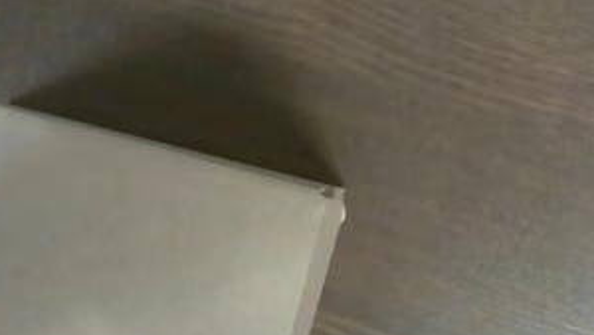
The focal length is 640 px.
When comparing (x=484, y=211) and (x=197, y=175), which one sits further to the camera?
(x=484, y=211)

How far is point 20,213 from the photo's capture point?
26.8 cm

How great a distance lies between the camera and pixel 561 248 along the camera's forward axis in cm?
33.2

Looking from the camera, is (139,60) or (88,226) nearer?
(88,226)

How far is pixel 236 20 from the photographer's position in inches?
14.42

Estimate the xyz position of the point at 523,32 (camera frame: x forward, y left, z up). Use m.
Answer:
(0.342, -0.126, 0.075)

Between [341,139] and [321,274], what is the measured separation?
9.2cm

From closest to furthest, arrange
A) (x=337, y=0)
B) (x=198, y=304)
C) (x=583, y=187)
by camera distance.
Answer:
(x=198, y=304) < (x=583, y=187) < (x=337, y=0)

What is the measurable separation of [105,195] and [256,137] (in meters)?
0.112

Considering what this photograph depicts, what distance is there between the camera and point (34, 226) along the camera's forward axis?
0.877ft

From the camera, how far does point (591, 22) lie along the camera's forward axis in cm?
33.6

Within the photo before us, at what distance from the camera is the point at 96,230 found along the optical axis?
0.867ft

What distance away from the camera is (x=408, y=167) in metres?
0.347

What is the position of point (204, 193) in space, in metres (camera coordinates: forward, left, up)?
(0.259, 0.034, -0.010)

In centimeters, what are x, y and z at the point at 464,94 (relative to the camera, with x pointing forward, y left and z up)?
(34.5, -9.2, 4.0)

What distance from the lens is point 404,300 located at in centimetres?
34.4

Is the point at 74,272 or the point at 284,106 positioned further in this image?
the point at 284,106

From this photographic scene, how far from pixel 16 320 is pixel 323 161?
0.531 feet

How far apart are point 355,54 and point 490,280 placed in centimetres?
14.4

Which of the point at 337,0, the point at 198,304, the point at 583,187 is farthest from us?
the point at 337,0

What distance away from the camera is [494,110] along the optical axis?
342 mm

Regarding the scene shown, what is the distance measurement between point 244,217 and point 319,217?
2.9 centimetres

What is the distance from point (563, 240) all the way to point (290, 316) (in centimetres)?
16.9
